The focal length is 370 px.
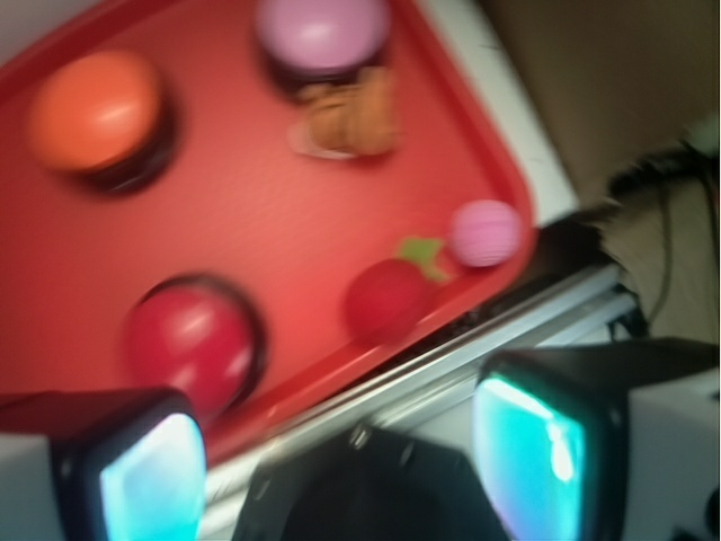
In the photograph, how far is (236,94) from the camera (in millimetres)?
251

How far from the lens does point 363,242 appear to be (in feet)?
0.810

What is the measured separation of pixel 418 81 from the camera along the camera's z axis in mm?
260

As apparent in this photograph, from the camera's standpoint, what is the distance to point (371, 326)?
0.691 ft

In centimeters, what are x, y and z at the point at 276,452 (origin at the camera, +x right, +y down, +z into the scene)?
(-3.8, 10.2, 21.2)

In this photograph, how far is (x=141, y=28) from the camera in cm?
25.2

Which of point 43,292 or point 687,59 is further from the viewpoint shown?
point 43,292

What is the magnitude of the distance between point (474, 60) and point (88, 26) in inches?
11.08

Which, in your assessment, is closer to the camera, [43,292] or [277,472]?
[277,472]

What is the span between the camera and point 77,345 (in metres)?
0.230

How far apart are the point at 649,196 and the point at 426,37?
0.634 feet

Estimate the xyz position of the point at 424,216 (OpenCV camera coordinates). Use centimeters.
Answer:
(5.5, -4.0, 25.1)

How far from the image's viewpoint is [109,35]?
0.249 m

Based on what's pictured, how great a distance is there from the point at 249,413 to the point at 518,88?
29.7cm

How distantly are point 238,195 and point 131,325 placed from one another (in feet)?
0.338

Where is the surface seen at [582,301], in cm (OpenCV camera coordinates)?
(14.7, 1.6, 22.1)

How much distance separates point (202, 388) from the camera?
0.198 metres

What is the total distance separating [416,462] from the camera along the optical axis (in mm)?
195

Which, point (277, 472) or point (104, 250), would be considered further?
point (104, 250)

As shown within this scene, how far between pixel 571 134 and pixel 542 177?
34 mm

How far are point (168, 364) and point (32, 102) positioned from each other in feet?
0.729
